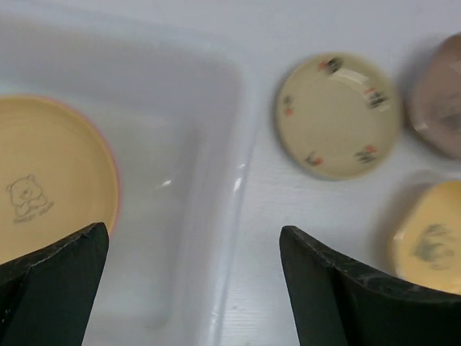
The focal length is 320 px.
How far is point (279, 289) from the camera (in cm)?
37.7
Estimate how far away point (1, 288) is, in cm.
7.5
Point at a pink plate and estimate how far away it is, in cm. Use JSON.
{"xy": [114, 173], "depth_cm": 32.0}
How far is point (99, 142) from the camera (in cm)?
31.8
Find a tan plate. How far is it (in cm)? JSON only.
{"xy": [25, 185], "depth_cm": 32.2}
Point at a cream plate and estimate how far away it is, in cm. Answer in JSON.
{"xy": [338, 117], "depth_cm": 40.0}
